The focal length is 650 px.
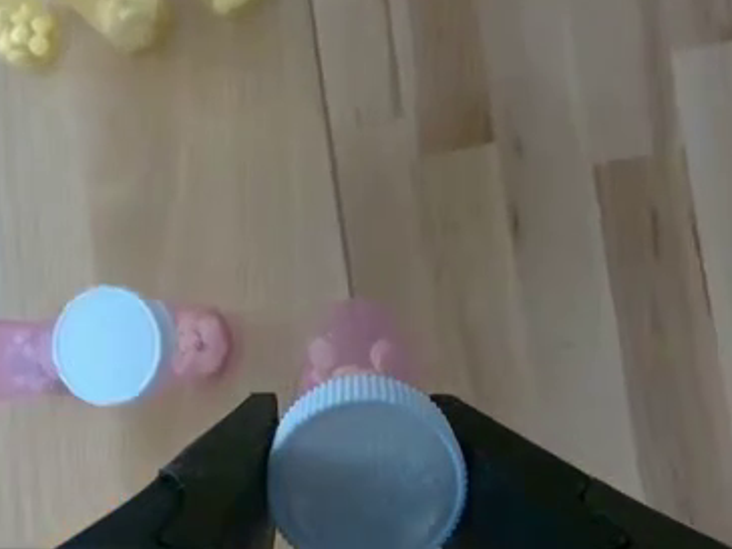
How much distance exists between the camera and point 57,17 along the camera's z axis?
0.212m

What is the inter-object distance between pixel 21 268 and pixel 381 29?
231 mm

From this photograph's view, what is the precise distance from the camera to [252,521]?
7.2 cm

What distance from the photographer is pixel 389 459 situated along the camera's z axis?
3.26 inches

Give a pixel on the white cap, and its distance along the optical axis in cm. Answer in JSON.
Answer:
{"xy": [300, 487], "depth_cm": 8.3}

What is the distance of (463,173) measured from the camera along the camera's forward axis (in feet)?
1.131

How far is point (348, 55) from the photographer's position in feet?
1.168

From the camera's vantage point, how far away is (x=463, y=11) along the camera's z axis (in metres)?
0.353

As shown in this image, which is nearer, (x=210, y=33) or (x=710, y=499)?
(x=210, y=33)

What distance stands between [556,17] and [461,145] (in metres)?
0.080

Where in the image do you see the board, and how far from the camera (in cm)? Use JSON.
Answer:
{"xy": [19, 208], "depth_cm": 20.8}

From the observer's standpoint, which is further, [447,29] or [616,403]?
[447,29]

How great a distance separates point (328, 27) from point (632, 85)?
0.158m

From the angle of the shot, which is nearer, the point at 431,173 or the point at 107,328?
the point at 107,328

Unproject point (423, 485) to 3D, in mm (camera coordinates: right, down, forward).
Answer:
(7, 27, 84)

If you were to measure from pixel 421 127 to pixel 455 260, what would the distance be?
0.072 metres

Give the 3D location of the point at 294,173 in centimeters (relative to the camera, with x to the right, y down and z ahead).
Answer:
(-2.2, -3.1, 20.0)

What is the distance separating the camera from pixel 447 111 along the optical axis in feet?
1.143

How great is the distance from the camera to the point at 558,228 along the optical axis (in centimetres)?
33.8
